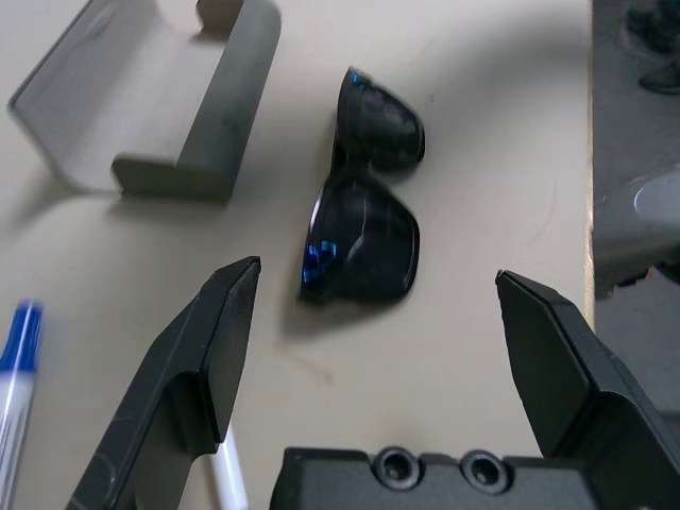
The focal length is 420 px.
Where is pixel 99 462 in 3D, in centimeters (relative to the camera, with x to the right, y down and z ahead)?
(-3.5, 3.0, 6.1)

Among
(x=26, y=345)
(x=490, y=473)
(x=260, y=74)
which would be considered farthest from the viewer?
(x=260, y=74)

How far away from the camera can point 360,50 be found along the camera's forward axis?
0.282 metres

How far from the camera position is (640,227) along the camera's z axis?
0.368 meters

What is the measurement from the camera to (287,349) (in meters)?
0.173

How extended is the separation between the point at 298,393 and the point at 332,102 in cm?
17.3

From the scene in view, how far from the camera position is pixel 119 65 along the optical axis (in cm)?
23.8

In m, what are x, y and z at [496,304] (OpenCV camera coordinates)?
(0.070, 0.021, 0.186)

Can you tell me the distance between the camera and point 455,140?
0.238 metres

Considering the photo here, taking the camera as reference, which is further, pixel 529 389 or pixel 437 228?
pixel 437 228

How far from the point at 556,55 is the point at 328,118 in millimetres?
167

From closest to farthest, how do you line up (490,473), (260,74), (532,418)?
1. (490,473)
2. (532,418)
3. (260,74)

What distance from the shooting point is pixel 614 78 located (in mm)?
1375

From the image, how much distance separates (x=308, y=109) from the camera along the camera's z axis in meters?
0.250

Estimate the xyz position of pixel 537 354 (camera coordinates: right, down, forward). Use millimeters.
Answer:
(47, 23, 98)

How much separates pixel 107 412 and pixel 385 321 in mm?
115

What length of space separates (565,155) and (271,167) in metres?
0.164

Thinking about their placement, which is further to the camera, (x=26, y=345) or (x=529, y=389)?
(x=26, y=345)

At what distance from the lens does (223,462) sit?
14.5 centimetres

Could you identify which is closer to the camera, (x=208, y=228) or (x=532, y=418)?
(x=532, y=418)

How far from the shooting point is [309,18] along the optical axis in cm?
30.2

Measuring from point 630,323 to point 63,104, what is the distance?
1077mm

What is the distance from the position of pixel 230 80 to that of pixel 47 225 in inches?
4.63
